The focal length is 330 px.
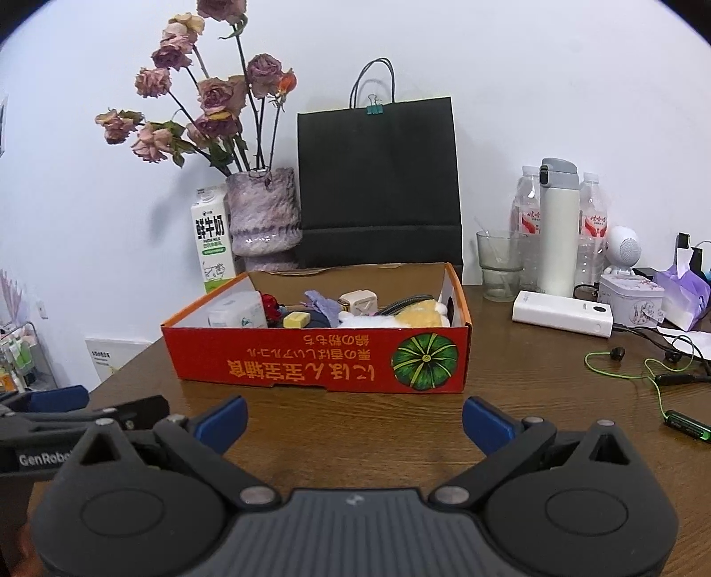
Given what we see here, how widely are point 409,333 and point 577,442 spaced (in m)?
0.208

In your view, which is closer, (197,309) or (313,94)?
(197,309)

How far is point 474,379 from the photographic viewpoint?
0.321m

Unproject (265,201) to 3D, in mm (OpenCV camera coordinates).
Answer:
(-151, -198, 512)

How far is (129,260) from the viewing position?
771 millimetres

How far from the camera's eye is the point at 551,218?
1.345 feet

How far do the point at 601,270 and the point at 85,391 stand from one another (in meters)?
0.773

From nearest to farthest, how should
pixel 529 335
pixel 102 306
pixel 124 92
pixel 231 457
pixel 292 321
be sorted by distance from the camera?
pixel 231 457
pixel 292 321
pixel 529 335
pixel 124 92
pixel 102 306

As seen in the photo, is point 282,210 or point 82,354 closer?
point 282,210

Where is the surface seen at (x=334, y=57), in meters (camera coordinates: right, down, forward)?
(-0.042, -0.509, 0.489)

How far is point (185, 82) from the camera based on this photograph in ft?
1.795

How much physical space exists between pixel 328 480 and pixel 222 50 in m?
0.819

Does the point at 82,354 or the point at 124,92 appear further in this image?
the point at 82,354

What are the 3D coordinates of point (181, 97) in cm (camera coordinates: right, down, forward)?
(-41.1, -52.5, 56.4)

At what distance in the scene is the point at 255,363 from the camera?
32.2 cm

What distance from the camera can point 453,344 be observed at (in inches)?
10.93

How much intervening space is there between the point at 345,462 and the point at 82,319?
4.055 feet

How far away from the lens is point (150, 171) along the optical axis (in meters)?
0.654

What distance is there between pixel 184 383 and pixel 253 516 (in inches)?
14.28

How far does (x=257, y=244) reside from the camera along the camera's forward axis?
1.752 feet

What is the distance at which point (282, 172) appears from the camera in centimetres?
51.4

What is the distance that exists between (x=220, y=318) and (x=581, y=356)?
415 mm

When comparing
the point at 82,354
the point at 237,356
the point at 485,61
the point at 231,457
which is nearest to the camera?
the point at 231,457
